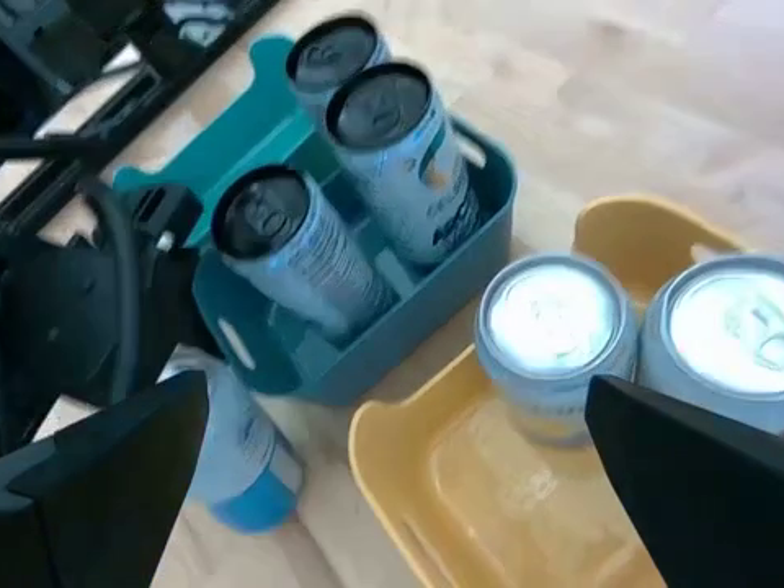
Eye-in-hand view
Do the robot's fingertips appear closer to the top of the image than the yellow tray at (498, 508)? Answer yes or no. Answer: Yes.
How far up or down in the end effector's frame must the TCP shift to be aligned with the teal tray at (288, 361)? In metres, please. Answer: Down by 0.126 m.
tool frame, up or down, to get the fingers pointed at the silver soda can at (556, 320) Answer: Down.
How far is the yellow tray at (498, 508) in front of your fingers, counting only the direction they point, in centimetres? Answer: 14.1 cm.
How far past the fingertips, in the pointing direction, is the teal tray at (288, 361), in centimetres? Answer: 25.4 cm.
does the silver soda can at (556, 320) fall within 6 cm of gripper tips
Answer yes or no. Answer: No.
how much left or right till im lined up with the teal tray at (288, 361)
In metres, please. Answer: Left by 0.056 m.
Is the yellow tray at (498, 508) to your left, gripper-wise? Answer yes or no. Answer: No.
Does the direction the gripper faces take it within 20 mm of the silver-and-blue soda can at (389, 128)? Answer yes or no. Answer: No.
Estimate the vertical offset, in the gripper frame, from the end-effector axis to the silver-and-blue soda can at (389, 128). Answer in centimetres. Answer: Up by 4.3 cm.
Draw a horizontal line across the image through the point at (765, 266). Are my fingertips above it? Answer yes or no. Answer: No.
